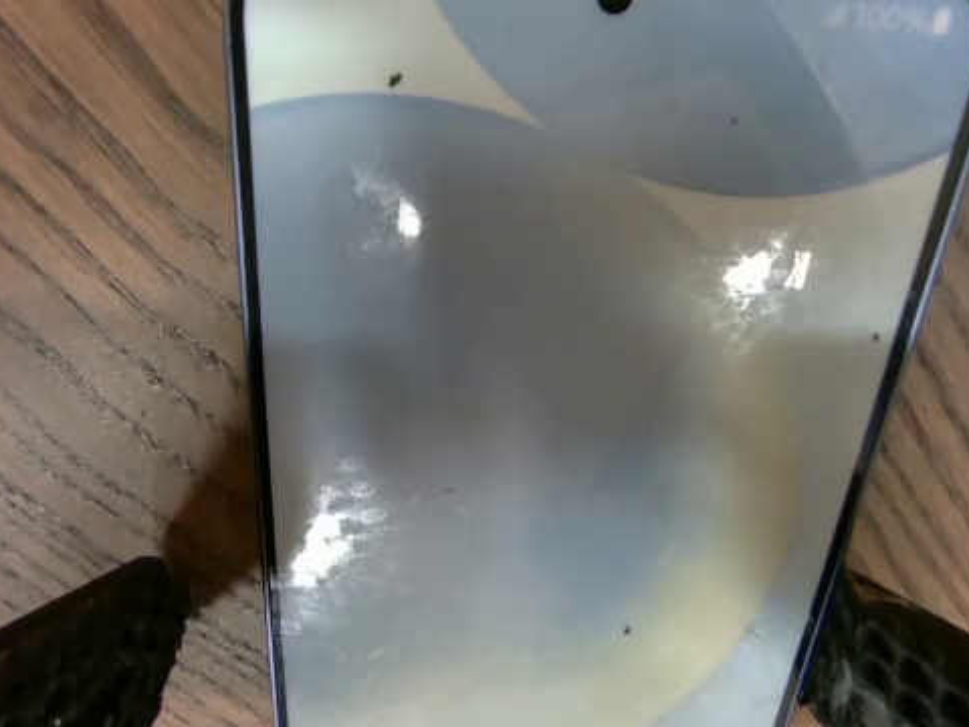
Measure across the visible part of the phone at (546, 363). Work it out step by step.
Physical size ≈ 8.4 cm
Opposite edges: (249, 363), (903, 363)
Size in the image = 903 - 249 = 654 px
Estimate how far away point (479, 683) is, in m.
0.099
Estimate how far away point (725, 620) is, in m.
0.091
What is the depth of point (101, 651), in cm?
7.9
